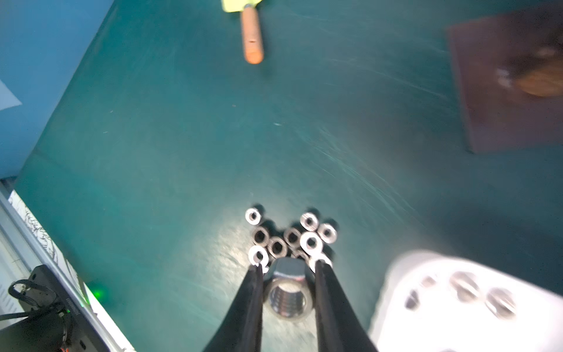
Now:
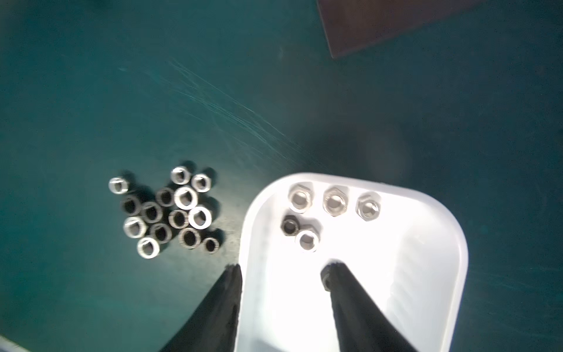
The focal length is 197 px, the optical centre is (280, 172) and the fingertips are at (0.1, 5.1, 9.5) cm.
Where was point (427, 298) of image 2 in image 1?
out of view
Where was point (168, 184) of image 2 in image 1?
[293, 225]
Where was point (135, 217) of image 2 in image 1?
[260, 247]
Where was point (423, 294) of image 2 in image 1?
out of view
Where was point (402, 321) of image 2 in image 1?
out of view
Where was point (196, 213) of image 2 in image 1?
[317, 259]
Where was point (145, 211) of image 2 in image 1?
[271, 245]
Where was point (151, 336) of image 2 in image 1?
out of view
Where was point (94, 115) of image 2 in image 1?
[244, 155]
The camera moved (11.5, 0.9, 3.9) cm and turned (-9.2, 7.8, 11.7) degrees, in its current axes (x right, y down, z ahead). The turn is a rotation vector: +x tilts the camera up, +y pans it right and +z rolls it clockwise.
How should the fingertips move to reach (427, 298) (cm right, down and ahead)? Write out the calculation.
Same point in image 1: out of view, so can't triangulate
Depth ≈ 16.8 cm
Right of the camera ≈ 12.6 cm
Down from the camera ≈ 10.1 cm
From the fingertips = (right, down, depth) − fingertips = (12.6, 10.1, 16.8) − (0.1, 5.1, 9.5) = (12.5, 5.0, 7.3) cm
Between the fingers? no
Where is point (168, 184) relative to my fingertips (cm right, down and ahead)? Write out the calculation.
Same point in image 1: (293, 225)
Lens distortion: small
Corrected for the turn = (293, 225) rotated by (9.2, -7.8, -11.7) degrees = (273, 191)
Parallax in x = 273 − 168 = 105 px
Pixels from centre = 273 − 280 = -7 px
Depth = (focal length × move right − pixels from centre × move ahead) ÷ parallax = (197 × 11.5 − (-7) × 3.9) ÷ 105 = (2265.5 − (-27.3)) ÷ 105 = 2292.8 ÷ 105 = 21.8 cm
Right of the camera = (x − centre x) × depth ÷ focal length = (168 − 280) × 21.8 ÷ 197 = -12.4 cm
Down from the camera = (y − centre y) × depth ÷ focal length = (184 − 172) × 21.8 ÷ 197 = 1.3 cm
From the fingertips = (right, down, depth) − fingertips = (-12.4, 1.3, 21.8) − (0.1, 5.1, 9.5) = (-12.5, -3.8, 12.3) cm
Between the fingers? no
